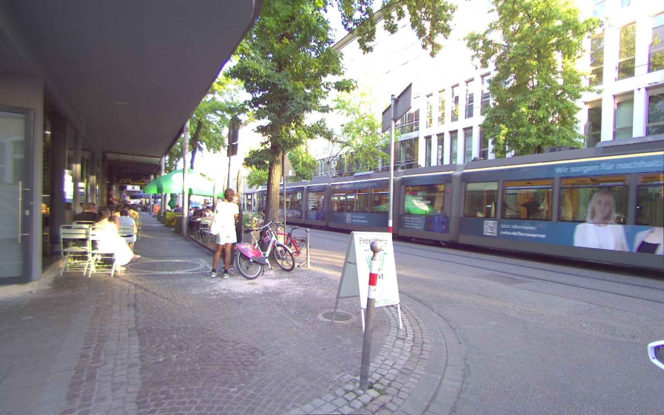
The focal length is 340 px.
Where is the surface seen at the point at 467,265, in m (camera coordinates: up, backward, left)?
(-1.40, -9.01, -3.50)

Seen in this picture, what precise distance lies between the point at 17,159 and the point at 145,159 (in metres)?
14.5

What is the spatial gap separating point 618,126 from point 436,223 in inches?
480

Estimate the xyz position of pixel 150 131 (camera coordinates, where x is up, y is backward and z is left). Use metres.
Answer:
(2.42, -10.92, 5.90)

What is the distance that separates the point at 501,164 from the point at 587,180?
2929 mm

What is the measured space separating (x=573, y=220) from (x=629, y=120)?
38.8 ft

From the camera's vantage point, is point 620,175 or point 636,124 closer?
point 620,175

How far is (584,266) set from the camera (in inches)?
363

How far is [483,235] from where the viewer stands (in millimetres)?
12072

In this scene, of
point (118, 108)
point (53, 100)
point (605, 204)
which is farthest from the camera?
point (605, 204)

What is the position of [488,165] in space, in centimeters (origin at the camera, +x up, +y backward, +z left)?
(151, -1210, -546)

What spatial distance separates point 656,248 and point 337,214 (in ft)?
47.9

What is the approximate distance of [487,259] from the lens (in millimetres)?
10271

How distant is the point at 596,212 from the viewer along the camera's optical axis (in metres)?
9.20

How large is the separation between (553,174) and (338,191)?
479 inches

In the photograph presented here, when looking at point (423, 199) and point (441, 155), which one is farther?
point (441, 155)

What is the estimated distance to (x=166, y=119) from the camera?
926 cm

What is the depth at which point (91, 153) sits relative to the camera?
12.4 m

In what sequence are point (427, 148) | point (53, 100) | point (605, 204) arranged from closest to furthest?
point (53, 100), point (605, 204), point (427, 148)

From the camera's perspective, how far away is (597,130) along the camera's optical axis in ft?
59.8

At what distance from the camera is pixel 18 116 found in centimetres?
471

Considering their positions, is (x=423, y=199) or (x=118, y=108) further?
(x=423, y=199)

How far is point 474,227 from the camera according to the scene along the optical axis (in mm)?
12422
